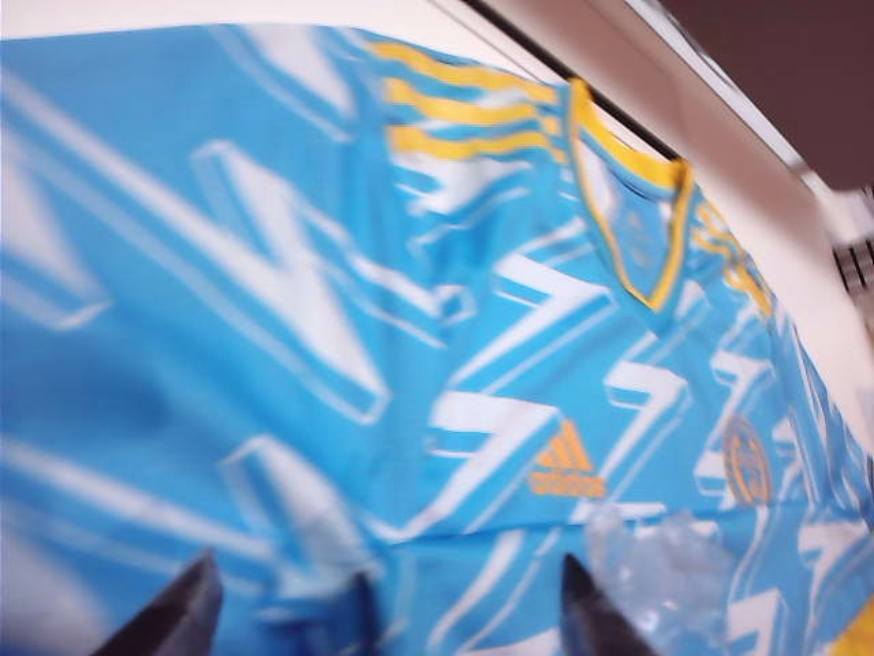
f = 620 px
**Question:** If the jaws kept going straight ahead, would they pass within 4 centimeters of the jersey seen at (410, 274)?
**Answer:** Yep

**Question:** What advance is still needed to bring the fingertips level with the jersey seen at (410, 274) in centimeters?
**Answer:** For the fingertips to be even with the jersey seen at (410, 274), the arm must advance 15.0 centimeters.

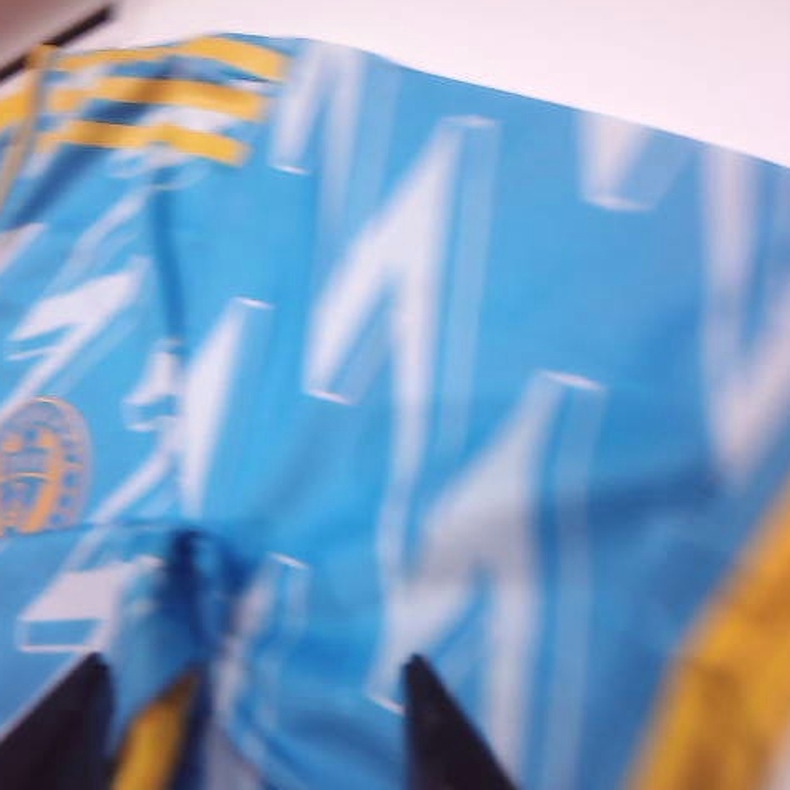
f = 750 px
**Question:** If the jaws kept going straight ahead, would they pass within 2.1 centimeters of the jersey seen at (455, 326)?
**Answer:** Nope

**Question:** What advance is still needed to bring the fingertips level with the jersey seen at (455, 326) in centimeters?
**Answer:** For the fingertips to be even with the jersey seen at (455, 326), the arm must advance 13.5 centimeters.

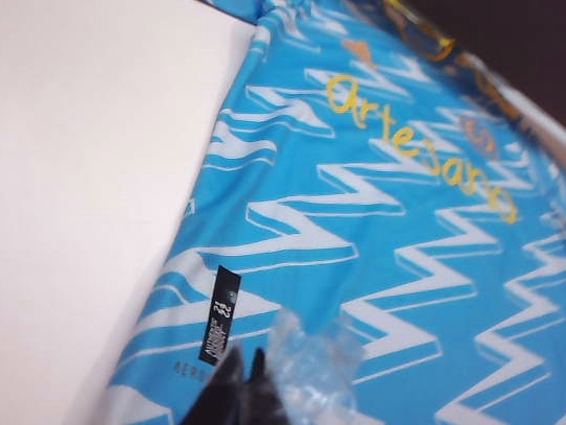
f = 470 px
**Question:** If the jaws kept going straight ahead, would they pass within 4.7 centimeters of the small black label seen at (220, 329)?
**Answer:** Nope

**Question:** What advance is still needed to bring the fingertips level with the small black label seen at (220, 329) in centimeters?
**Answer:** For the fingertips to be even with the small black label seen at (220, 329), the arm must advance 11.3 centimeters.

